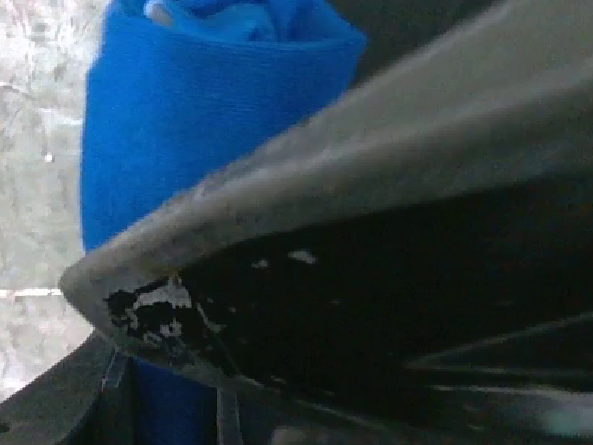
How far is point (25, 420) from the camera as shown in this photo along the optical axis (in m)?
0.071

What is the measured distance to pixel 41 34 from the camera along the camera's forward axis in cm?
12.3

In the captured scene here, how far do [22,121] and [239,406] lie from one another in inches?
3.21

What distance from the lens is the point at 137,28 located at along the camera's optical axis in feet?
0.291

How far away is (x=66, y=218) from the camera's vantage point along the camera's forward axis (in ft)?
0.455

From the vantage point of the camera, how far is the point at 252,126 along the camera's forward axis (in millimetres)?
94

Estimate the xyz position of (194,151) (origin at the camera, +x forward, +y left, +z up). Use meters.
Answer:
(0.091, 0.015, 0.010)

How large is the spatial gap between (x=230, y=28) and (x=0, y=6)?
0.167ft

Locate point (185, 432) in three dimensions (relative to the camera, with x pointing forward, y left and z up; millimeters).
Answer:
(110, 20, -37)

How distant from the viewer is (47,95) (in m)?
0.127

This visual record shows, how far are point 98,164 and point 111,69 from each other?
0.047 feet

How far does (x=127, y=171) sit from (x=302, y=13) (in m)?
0.042

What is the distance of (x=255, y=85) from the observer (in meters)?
0.094

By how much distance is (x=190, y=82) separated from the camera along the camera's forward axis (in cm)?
8.9

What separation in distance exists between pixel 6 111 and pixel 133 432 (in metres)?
0.073

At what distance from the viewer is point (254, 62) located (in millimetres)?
93

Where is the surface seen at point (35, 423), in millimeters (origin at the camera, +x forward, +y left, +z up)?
(70, 30, -23)
